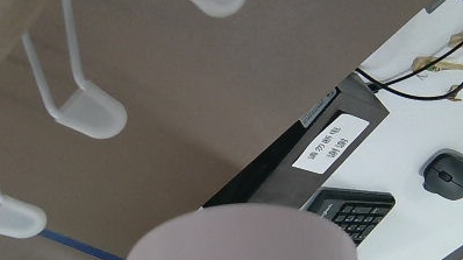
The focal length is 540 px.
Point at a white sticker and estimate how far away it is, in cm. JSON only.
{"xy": [333, 143], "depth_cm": 57.3}
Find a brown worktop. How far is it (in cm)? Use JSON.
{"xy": [273, 69], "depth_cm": 42.7}
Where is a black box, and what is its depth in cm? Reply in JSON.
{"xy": [262, 191], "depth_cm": 59.3}
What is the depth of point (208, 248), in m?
0.122
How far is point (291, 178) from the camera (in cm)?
59.4
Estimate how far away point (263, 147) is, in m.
0.488
